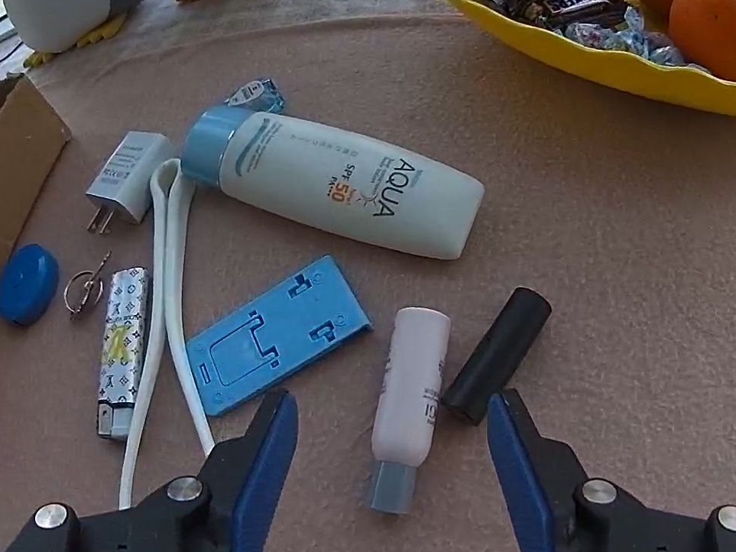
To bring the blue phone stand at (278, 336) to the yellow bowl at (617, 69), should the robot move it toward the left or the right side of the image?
right

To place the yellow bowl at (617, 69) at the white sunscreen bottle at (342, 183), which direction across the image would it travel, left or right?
left

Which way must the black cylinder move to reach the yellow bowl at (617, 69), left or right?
right

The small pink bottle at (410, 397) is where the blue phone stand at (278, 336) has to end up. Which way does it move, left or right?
right

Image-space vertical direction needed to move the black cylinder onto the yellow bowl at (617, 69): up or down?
up

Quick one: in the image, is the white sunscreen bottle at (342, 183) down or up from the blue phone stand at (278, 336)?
up

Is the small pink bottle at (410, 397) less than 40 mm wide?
yes

